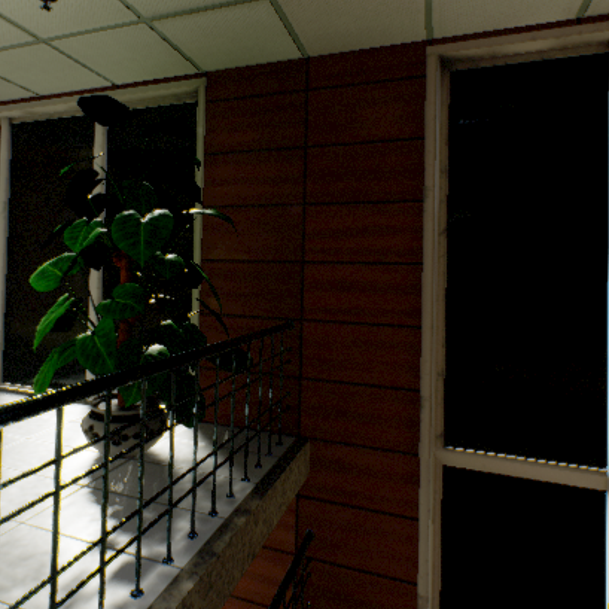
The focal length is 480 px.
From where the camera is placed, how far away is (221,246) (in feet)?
14.2

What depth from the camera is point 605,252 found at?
3.75 m

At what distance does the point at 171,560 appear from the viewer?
2345mm

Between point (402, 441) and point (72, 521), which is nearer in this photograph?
point (72, 521)

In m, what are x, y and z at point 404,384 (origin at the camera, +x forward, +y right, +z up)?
(3.99, 0.77, -0.62)

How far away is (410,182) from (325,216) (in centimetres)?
73

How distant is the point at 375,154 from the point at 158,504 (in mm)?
3031

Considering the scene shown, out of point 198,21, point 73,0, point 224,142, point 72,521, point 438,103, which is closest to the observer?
point 72,521

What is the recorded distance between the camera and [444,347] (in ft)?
13.3

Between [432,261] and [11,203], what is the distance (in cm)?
471

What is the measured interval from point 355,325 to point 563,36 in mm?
2625

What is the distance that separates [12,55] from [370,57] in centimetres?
315

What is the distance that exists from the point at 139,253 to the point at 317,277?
169 centimetres

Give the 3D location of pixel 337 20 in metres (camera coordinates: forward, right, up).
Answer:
(3.41, 0.24, 2.12)

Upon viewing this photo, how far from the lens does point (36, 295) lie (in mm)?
5132

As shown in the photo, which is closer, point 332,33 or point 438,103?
point 332,33

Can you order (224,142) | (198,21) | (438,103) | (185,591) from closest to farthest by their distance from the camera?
(185,591)
(198,21)
(438,103)
(224,142)

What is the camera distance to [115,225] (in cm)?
295

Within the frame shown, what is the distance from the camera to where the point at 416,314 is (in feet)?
12.9

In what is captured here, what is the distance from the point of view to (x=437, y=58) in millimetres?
3760

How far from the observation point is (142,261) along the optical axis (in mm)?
2867

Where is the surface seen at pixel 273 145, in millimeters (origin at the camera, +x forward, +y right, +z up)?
(4150, -292, 1436)
